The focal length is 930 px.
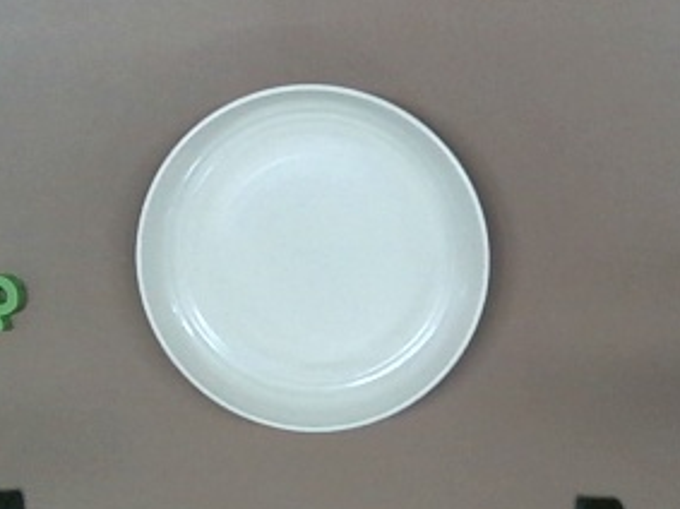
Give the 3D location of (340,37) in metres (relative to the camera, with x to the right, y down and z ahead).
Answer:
(0.000, -0.124, 0.523)

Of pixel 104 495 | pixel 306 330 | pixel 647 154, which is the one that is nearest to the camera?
pixel 647 154

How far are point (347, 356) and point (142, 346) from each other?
12.4 centimetres

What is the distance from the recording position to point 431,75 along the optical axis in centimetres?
52.3

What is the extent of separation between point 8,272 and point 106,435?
116 millimetres

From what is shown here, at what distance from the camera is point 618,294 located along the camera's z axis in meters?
0.539

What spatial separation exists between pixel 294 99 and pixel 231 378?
0.168 meters

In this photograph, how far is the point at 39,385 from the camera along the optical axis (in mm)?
582

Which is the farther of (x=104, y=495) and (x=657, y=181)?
(x=104, y=495)

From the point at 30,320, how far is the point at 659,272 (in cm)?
37.6

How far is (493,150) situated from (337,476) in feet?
0.718

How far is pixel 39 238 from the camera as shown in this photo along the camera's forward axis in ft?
1.845

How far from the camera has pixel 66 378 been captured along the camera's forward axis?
1.900 ft

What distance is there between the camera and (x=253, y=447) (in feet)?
1.895

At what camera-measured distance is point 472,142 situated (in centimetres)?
52.9

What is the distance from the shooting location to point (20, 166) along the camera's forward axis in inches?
21.82

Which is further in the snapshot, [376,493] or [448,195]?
[376,493]

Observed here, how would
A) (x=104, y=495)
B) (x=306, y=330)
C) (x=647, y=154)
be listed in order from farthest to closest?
(x=104, y=495) → (x=306, y=330) → (x=647, y=154)

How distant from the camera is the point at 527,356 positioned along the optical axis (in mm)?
551

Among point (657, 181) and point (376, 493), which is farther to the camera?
point (376, 493)

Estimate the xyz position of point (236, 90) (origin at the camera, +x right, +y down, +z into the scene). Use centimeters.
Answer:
(-5.9, -9.6, 53.4)

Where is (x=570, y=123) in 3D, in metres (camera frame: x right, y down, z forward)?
(0.131, -0.075, 0.522)

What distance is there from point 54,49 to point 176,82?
2.94 inches
